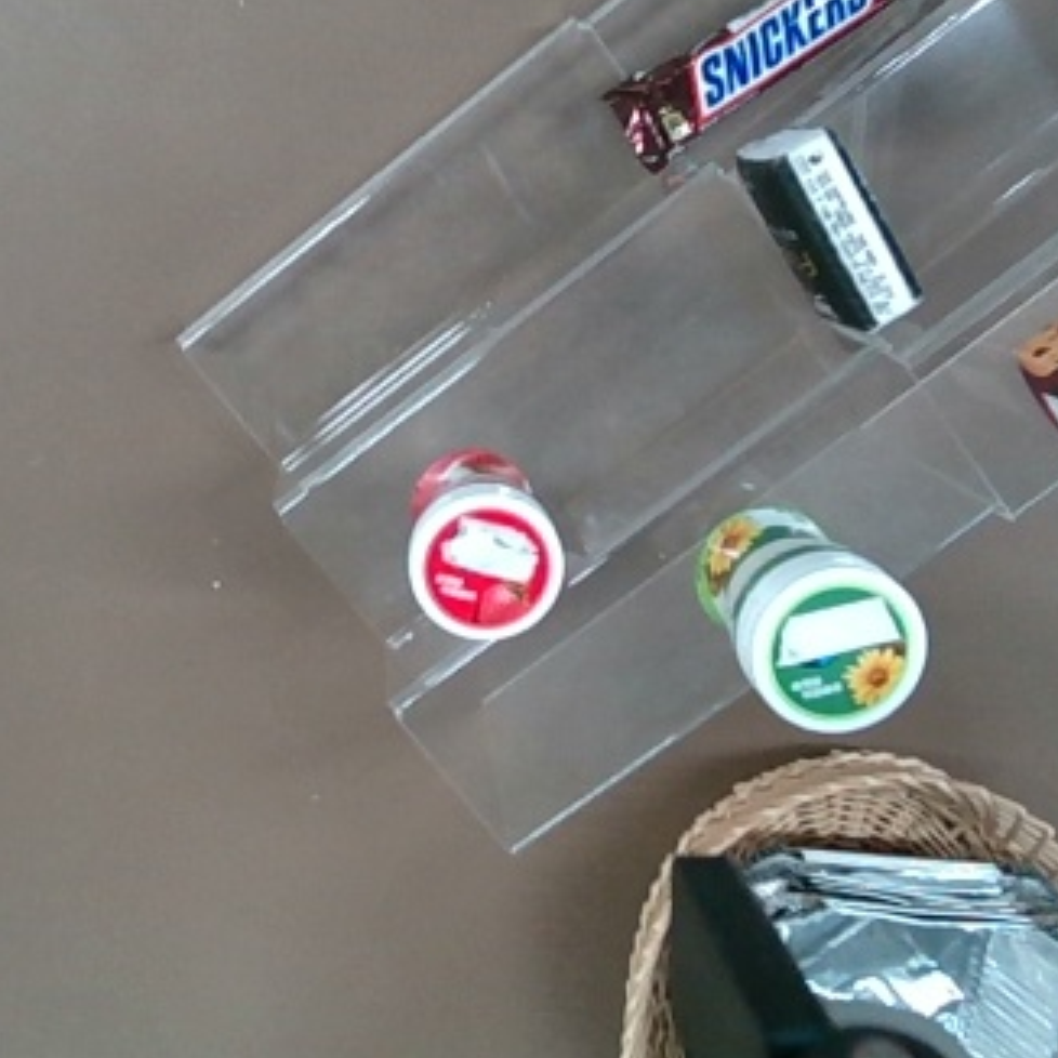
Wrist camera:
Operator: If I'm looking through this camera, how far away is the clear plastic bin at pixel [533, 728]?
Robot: Roughly 55.6cm from the viewpoint.
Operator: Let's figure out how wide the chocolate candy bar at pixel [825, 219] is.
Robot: Looks like 3.7cm.
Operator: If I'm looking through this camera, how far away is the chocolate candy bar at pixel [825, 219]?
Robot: The camera is 43.2cm from the chocolate candy bar at pixel [825, 219].
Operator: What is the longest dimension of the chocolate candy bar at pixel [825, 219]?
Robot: Estimated 7.6cm.
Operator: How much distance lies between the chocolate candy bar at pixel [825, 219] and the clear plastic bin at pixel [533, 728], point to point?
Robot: approx 25.0cm
